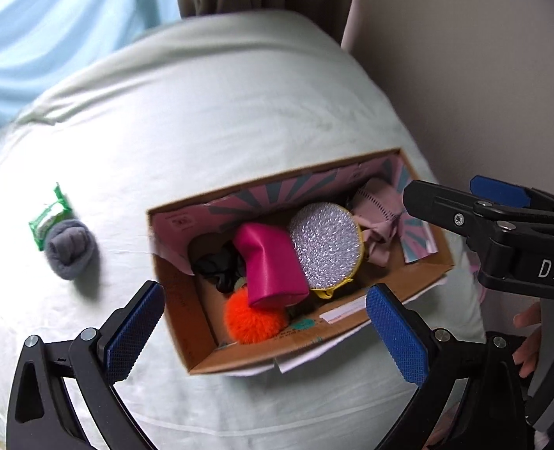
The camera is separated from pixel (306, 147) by 365 mm.
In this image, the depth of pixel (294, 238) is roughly 296 mm.
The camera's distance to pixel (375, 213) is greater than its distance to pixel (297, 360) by 91 mm.
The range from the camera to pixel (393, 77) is 530 mm.
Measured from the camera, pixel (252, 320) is 237 mm away.
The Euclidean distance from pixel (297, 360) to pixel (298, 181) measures 186 mm.
